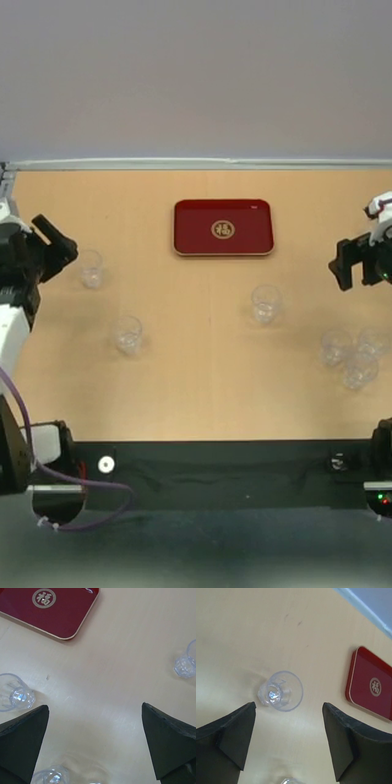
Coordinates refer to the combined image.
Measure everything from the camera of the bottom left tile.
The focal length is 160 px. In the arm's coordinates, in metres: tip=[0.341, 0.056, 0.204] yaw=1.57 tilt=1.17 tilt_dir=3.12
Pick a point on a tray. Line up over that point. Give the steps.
Tray: at (42, 610)
Going straight down, the gripper lands at: (94, 723)
Gap right in the picture ≈ -0.121 m
Gap up in the picture ≈ 0.253 m
Picture right, in the arm's axes = (cos(yaw), sin(yaw)) = (cos(1.57), sin(1.57)) = (0.001, 1.000)
Picture up, in the arm's axes = (-sin(yaw), cos(yaw)) = (-1.000, 0.001)
Move = gap right × picture right + gap up × picture up = -0.121 × (0.001, 1.000) + 0.253 × (-1.000, 0.001) = (-0.253, -0.121) m
Target = tip + move = (0.341, 0.056) + (-0.253, -0.121) = (0.088, -0.065) m
Distance to move = √((-0.253)² + (-0.121)²) = 0.280 m
Lined up to begin with (within 0.02 m)? 0.280 ≥ 0.02, so no
